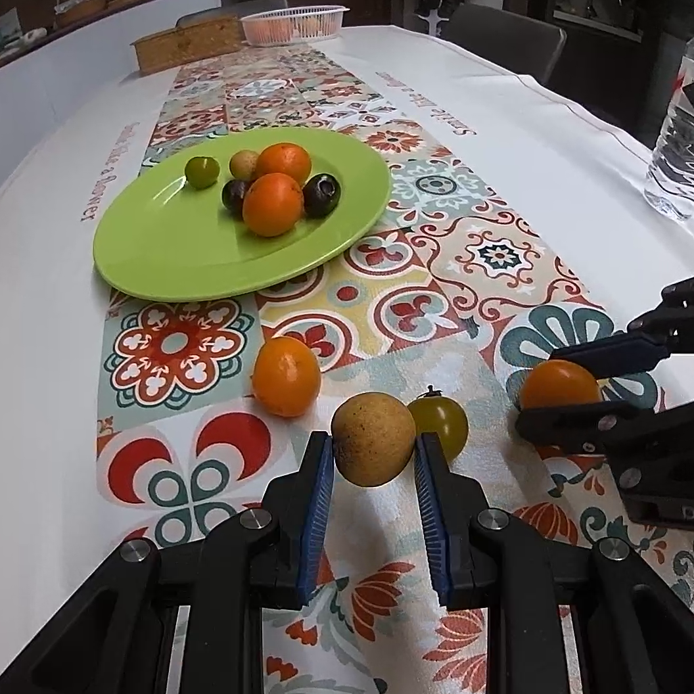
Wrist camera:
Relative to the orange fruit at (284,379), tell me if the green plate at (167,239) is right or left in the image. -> Left.
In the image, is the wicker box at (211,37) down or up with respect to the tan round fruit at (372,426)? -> Up.
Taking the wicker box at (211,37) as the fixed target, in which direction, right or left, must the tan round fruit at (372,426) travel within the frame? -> Left.
